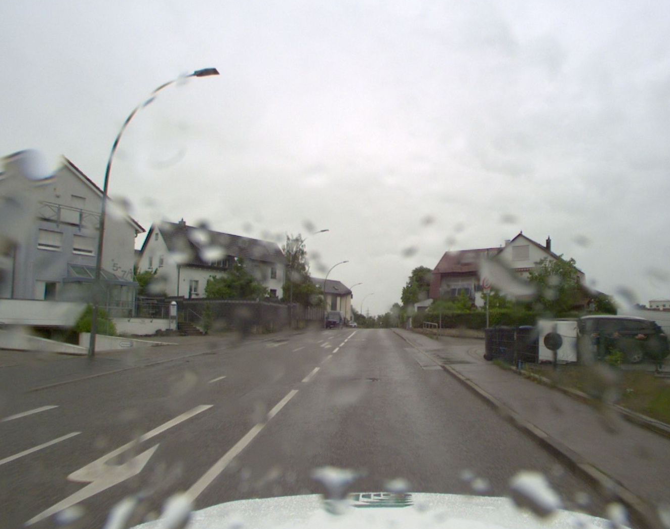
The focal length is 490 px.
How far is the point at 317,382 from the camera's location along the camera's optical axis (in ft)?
35.4

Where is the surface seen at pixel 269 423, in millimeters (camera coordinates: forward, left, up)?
(6817, 899, -2227)

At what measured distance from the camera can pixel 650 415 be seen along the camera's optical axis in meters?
6.61

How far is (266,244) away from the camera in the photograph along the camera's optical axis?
63608 mm

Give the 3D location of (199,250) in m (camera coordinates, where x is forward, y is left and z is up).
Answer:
(53.14, 14.07, 1.24)

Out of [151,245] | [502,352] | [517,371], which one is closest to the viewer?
[517,371]

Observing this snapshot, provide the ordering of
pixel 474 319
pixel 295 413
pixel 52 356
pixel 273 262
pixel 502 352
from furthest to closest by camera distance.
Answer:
pixel 273 262
pixel 474 319
pixel 52 356
pixel 502 352
pixel 295 413

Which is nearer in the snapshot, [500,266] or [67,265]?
[67,265]

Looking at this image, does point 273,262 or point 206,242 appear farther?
point 273,262

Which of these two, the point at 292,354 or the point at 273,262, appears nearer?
the point at 292,354

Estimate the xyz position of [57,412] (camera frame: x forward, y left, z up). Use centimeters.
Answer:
(805, 445, -240)

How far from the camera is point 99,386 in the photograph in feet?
36.4

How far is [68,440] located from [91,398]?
12.1 ft

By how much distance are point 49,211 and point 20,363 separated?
17809mm

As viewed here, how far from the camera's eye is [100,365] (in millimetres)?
14658

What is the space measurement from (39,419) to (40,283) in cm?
2455

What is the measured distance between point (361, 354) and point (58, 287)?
66.6 ft

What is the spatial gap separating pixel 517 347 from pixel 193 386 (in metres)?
7.56

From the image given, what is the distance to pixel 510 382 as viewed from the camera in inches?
379

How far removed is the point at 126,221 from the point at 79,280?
7104 millimetres

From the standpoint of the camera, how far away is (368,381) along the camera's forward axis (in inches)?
424

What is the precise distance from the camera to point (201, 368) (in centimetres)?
1424

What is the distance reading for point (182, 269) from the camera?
50774mm
